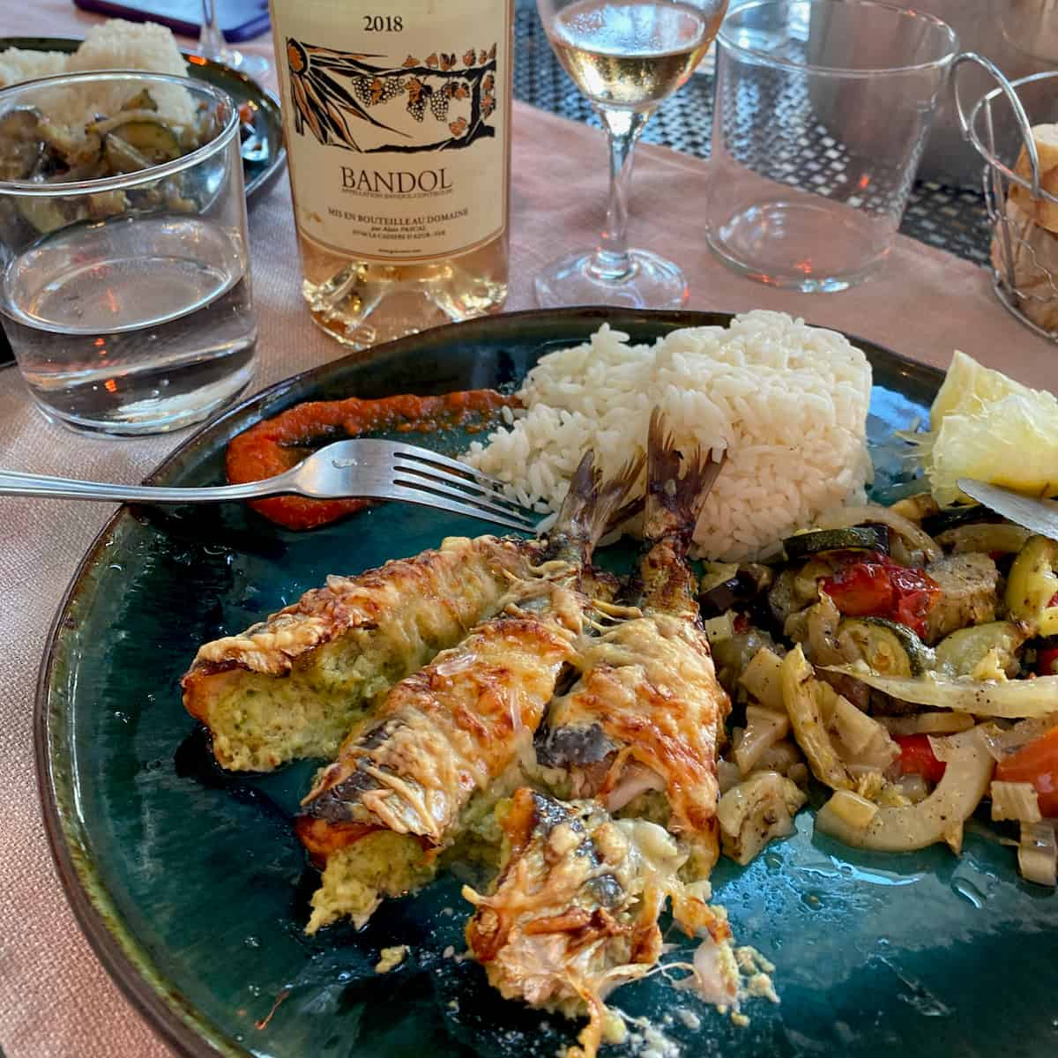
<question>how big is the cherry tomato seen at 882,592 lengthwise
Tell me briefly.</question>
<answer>Measured along its longest side, the cherry tomato seen at 882,592 is about 3.1 cm.</answer>
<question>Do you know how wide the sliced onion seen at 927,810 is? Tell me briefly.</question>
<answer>To fit around the sliced onion seen at 927,810, the fingers should spread 1.3 cm.</answer>
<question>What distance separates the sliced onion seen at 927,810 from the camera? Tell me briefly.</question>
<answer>The sliced onion seen at 927,810 lies at roughly 40.4 cm from the camera.</answer>
